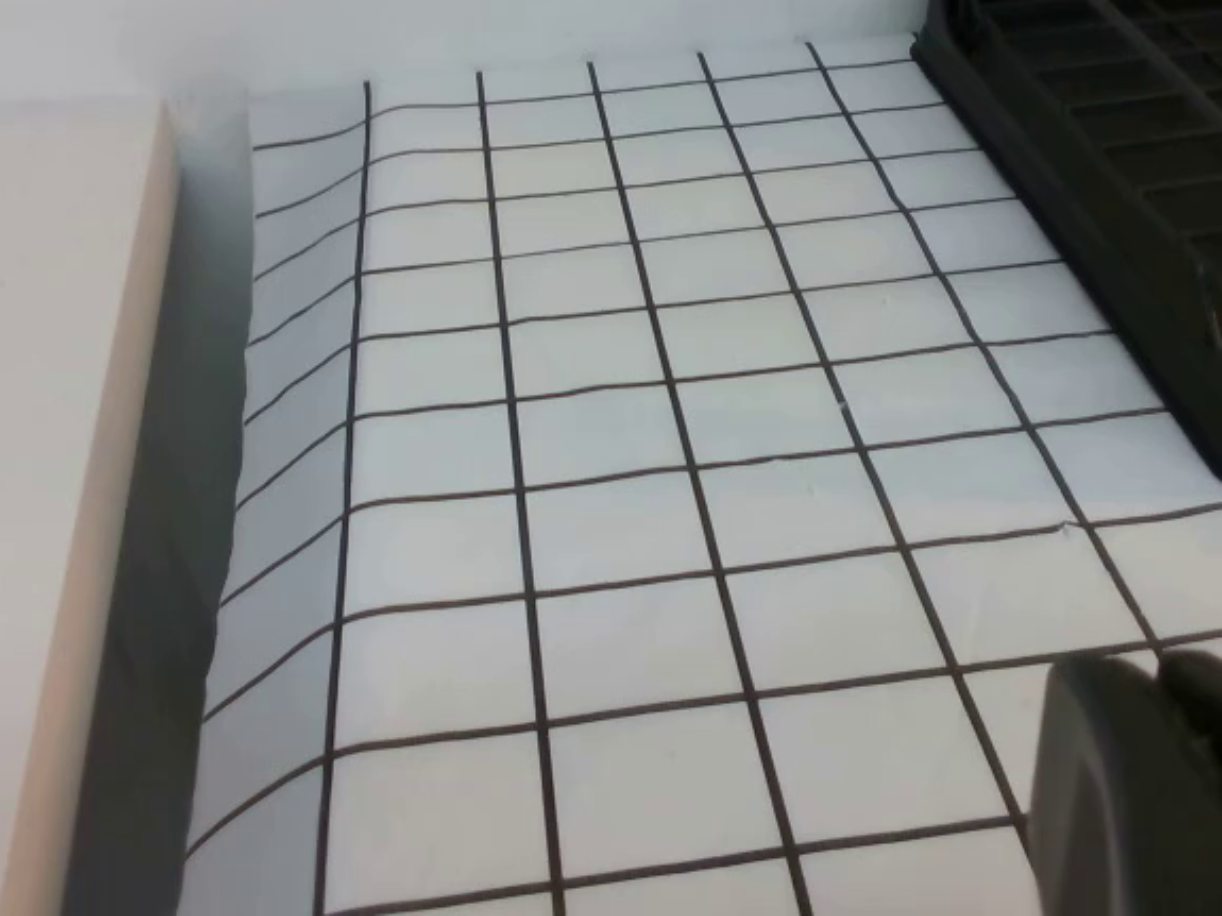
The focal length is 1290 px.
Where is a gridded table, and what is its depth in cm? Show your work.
Location: (645, 449)
Edges: (241, 478), (1208, 473)
Span in pixels = sqrt((1208 - 241)^2 + (478 - 473)^2) = 967 px
Real span ≈ 29.9 cm
Depth = focal length * real span / span in pixels = 1290 * 29.9 / 967 = 39.9 cm
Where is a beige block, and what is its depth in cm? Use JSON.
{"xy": [49, 494], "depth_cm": 39.7}
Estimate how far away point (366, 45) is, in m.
0.579
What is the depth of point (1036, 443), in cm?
40.8
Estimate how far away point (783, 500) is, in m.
0.390
